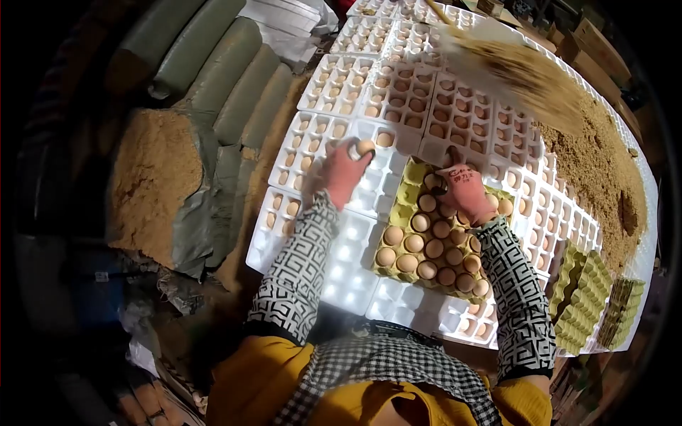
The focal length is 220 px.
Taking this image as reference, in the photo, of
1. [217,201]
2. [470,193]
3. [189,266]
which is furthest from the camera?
[217,201]

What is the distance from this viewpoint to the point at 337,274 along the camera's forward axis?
56.0 centimetres

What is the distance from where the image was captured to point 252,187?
1324mm

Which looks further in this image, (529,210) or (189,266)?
(189,266)

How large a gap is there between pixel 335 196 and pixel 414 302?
37.9 cm

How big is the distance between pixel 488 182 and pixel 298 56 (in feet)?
4.82

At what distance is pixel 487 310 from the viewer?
441mm

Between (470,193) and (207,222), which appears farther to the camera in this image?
(207,222)

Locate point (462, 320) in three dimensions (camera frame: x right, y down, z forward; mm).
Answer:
(309, 261, 456)

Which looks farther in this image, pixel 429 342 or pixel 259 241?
pixel 259 241

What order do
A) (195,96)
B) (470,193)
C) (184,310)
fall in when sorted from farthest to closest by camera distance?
1. (184,310)
2. (195,96)
3. (470,193)

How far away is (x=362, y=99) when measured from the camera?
0.54m

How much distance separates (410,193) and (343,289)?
0.974 ft

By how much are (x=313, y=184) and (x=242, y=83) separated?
910mm

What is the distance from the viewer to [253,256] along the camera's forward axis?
1.955 feet

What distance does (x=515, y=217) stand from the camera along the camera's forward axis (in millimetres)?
436

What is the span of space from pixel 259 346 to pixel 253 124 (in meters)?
1.33

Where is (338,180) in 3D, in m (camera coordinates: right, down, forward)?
(-0.009, -0.072, 0.402)

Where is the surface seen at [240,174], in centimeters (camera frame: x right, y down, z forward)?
(-63.8, -27.8, 122.2)

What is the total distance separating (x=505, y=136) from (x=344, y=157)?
49.3 cm

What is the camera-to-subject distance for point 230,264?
137.9 centimetres

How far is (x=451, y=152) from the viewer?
38.8 centimetres

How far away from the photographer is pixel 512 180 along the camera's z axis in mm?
452
